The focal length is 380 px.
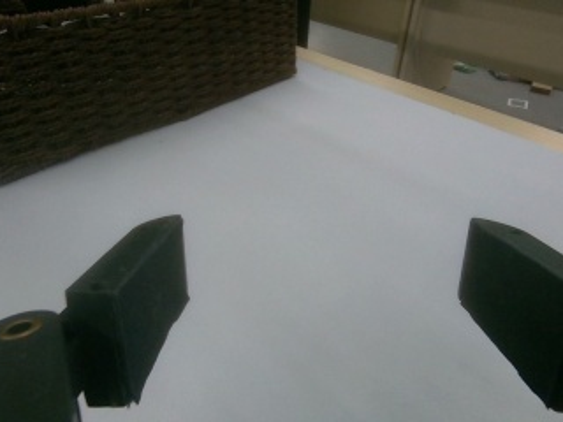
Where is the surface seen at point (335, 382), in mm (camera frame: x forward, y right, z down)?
(199, 28, 90)

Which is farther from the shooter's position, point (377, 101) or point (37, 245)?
point (377, 101)

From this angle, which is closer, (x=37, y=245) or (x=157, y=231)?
(x=157, y=231)

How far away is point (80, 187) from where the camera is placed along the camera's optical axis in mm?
326

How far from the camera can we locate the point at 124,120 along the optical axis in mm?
375

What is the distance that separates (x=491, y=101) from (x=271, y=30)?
1974 millimetres

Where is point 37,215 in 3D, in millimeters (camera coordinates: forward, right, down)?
(298, -189, 3)

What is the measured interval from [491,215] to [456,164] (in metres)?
0.074

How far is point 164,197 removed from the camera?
12.46 inches

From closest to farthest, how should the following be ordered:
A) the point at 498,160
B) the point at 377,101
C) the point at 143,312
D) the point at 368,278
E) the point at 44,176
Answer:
the point at 143,312
the point at 368,278
the point at 44,176
the point at 498,160
the point at 377,101

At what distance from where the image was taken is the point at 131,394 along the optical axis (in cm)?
7.0

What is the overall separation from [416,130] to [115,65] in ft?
1.001

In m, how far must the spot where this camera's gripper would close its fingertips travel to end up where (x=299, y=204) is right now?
0.200

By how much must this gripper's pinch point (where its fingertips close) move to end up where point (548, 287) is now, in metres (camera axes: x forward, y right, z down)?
(-0.040, 0.040, 0.008)

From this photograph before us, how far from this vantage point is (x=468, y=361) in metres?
0.209

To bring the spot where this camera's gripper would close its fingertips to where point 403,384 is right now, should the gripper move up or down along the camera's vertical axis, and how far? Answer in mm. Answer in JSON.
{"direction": "down", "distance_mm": 84}

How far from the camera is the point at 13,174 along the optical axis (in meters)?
0.327

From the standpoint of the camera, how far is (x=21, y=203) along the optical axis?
309mm

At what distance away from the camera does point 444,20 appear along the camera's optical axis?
1.534 meters

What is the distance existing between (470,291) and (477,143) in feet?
1.132

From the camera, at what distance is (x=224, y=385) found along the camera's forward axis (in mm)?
198

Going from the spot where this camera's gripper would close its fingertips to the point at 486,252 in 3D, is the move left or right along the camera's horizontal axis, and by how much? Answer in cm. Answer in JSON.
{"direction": "right", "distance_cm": 3.8}

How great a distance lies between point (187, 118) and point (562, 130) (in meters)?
1.985

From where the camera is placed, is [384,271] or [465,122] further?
[465,122]

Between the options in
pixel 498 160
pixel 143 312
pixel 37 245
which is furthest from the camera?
pixel 498 160

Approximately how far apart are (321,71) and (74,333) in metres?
0.529

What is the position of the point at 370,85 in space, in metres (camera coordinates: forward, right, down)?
(0.506, 0.118, -0.167)
